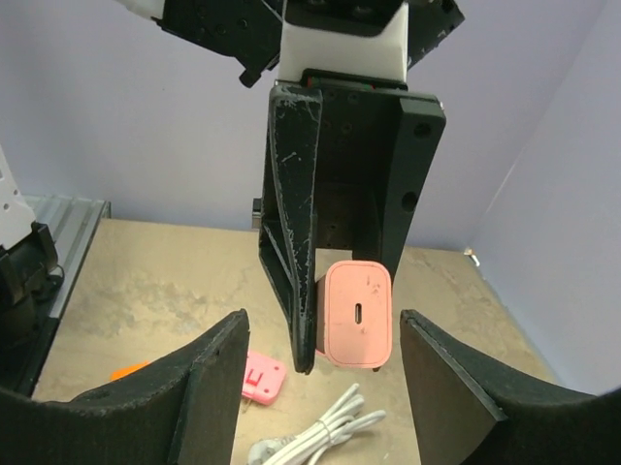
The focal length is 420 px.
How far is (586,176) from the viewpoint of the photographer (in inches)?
25.94

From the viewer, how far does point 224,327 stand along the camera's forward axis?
0.113m

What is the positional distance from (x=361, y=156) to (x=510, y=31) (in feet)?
2.033

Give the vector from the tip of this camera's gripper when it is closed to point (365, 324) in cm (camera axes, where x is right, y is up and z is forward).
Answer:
(1.6, -0.8, 1.8)

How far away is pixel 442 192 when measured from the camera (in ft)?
2.722

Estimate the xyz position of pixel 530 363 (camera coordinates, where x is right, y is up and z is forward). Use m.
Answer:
(0.354, -0.212, 0.655)

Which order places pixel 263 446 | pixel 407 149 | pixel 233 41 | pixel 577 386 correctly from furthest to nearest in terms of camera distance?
1. pixel 577 386
2. pixel 263 446
3. pixel 233 41
4. pixel 407 149

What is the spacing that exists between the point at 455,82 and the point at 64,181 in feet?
2.173

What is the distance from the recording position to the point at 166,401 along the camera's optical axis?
0.070 m

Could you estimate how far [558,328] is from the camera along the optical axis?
678 mm

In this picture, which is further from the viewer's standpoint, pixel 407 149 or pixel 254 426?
pixel 254 426

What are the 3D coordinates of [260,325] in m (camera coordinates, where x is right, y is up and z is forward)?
(-0.070, -0.130, 0.595)

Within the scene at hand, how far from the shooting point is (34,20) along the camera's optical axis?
56.0 centimetres

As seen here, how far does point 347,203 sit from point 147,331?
415 millimetres

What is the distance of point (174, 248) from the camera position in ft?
2.255

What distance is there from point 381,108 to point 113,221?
0.630 meters

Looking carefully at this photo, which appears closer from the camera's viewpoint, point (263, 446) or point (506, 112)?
point (263, 446)

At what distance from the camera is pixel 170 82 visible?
2.063ft

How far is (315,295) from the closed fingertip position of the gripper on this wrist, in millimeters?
41

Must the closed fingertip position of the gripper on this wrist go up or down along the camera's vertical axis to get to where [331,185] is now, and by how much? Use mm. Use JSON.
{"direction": "up", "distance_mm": 52}

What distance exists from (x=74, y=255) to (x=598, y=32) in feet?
2.925

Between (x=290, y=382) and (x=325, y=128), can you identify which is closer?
(x=325, y=128)

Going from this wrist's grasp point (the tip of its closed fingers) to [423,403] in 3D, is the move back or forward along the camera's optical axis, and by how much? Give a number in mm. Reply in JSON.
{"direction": "back", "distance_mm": 41}

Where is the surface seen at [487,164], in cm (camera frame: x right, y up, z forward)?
(34.7, 13.4, 80.8)

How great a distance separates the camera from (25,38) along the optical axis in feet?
1.873

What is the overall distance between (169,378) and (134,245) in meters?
0.643

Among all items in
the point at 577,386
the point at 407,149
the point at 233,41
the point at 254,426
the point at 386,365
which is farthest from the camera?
the point at 577,386
